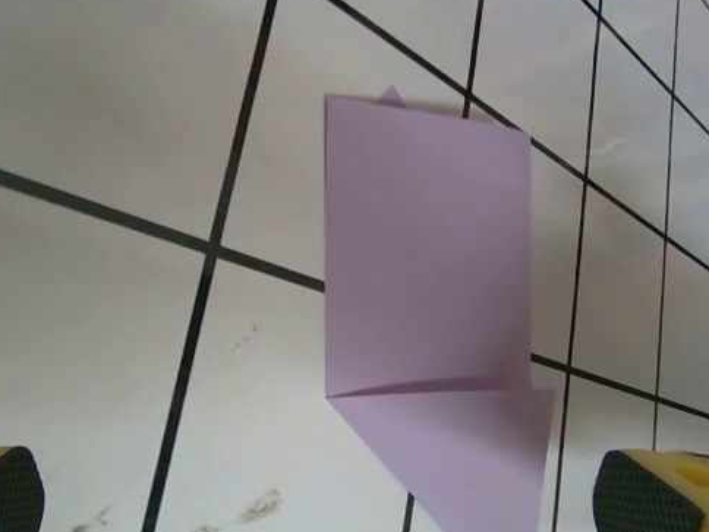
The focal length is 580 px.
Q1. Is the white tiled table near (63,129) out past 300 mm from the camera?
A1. no

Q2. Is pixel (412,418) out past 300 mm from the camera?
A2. no

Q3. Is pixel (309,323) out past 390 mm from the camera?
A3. no

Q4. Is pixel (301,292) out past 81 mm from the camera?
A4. yes

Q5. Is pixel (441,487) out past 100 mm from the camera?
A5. yes

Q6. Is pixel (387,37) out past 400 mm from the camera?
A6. no

